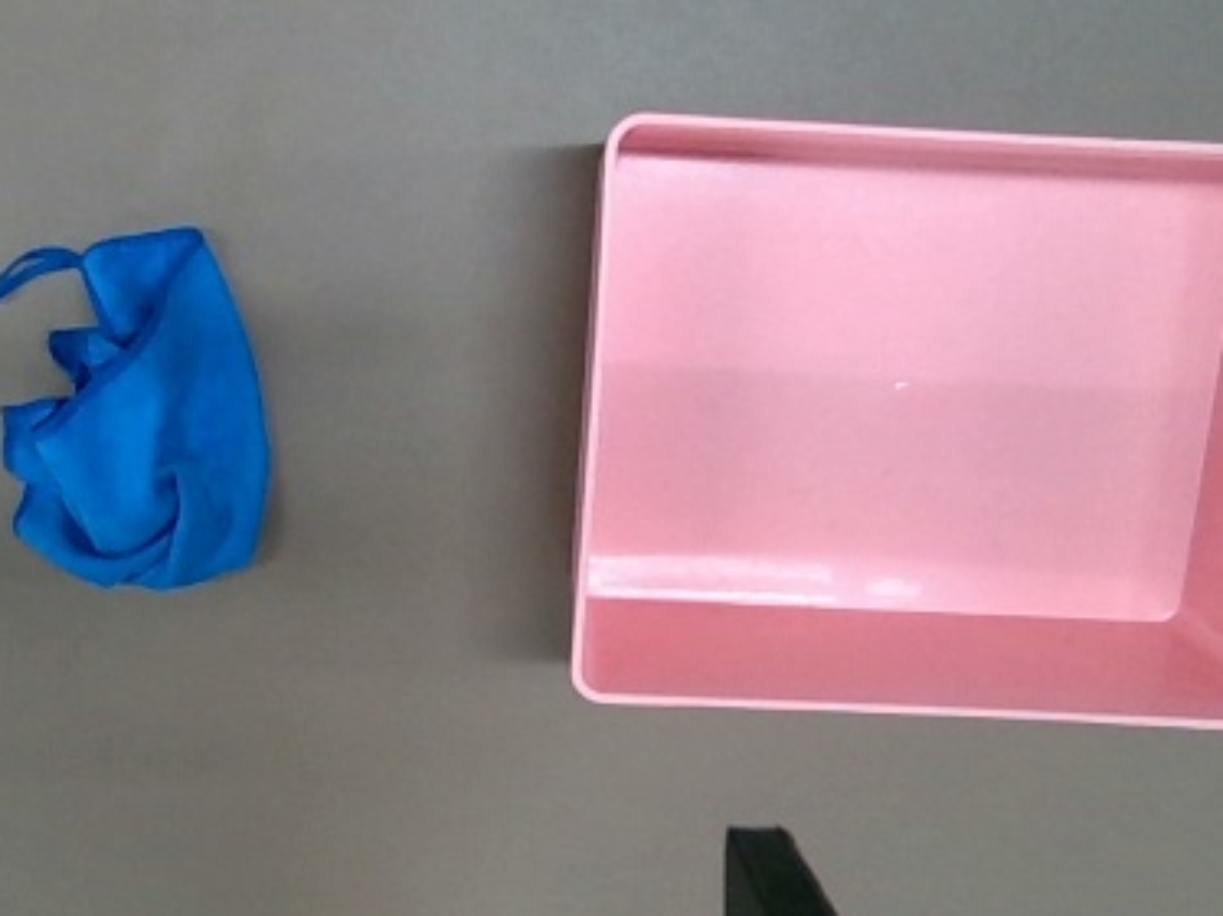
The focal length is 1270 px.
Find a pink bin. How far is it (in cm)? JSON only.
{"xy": [985, 423], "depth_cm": 60.5}
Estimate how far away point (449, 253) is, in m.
0.60
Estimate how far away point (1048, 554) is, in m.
0.62
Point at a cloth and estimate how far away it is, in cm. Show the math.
Location: (142, 469)
Opposite edges: (105, 239), (157, 588)
Size in pixels = sqrt((157 - 105)**2 + (588 - 239)**2) = 353 px
Physical size ~ 16.4 cm
Depth = focal length * physical size / size in pixels = 1270 * 16.4 / 353 = 59.0 cm
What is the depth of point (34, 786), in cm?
65.3
